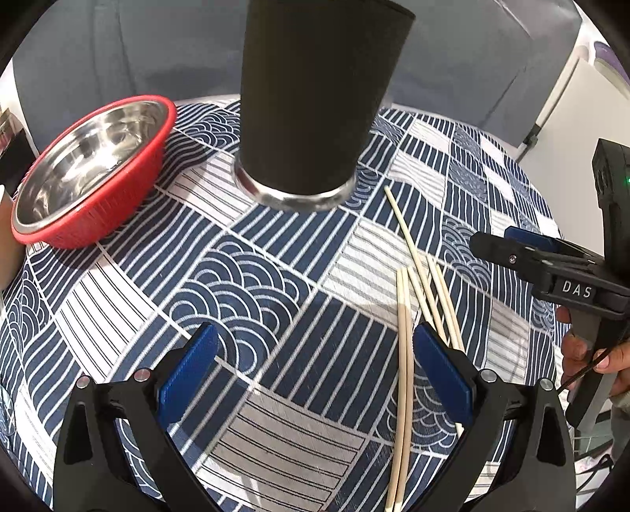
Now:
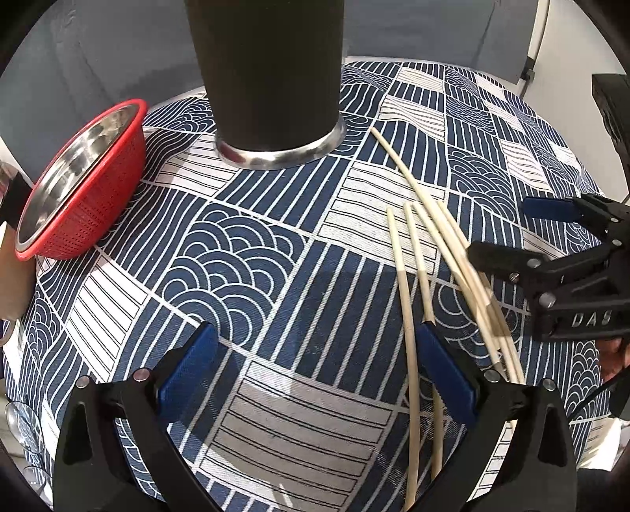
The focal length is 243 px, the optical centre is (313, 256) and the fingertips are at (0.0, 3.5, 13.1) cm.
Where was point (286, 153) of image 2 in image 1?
[301, 197]
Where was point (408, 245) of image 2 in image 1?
[395, 307]
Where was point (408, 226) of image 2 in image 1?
[398, 289]
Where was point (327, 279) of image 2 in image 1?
[326, 327]
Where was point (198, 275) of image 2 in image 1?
[208, 303]
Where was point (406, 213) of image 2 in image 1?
[398, 278]
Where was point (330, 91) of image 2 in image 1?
[357, 150]
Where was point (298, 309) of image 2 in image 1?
[299, 349]
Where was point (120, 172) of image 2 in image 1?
[142, 178]
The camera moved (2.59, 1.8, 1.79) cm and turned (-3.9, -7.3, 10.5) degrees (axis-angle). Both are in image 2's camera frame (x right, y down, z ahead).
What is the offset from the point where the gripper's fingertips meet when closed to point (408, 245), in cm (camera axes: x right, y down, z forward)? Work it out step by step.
Same point in image 1: (395, 307)
Lens distortion: small
Without the rotation = (395, 307) rotated by (3.9, 7.3, -10.5) degrees = (437, 273)
Parallax in x = 437 - 408 = 29 px
Pixels from centre = 437 - 313 = 124 px
Depth = (focal length * move right - pixels from centre * move ahead) / parallax = (243 * 2.59 - 124 * 1.79) / 29 = (629.37 - 221.96) / 29 = 407.41 / 29 = 14.0 cm
Right of the camera ~ 5.8 cm
Down from the camera ~ -0.7 cm
Offset = (right, down, depth) - fingertips = (5.8, -0.7, 14.0) - (0.0, 3.5, 13.1) = (5.8, -4.2, 0.9) cm
Would the fingertips close on that exact spot? no
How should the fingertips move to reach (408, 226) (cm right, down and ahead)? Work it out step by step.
Same point in image 1: (398, 289)
Lens distortion: small
Without the rotation = (398, 289) rotated by (3.9, 7.3, -10.5) degrees = (437, 254)
Parallax in x = 437 - 408 = 29 px
Pixels from centre = 437 - 313 = 124 px
Depth = (focal length * move right - pixels from centre * move ahead) / parallax = (243 * 2.59 - 124 * 1.79) / 29 = (629.37 - 221.96) / 29 = 407.41 / 29 = 14.0 cm
Right of the camera ~ 5.8 cm
Down from the camera ~ -1.9 cm
Offset = (right, down, depth) - fingertips = (5.8, -1.9, 14.0) - (0.0, 3.5, 13.1) = (5.8, -5.4, 0.9) cm
Would the fingertips close on that exact spot? no
